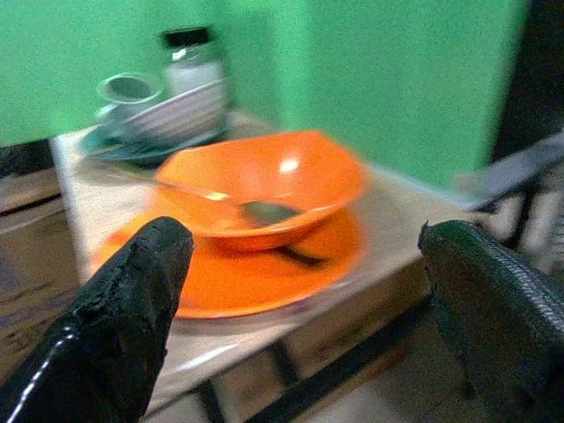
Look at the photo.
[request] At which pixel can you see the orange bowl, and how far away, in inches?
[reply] (264,176), 14.1 inches
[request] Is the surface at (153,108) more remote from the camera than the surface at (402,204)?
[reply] yep
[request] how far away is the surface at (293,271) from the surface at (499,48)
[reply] 9.0 inches
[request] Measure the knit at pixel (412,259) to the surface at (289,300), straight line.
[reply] I can't tell, because I don't see any knit.
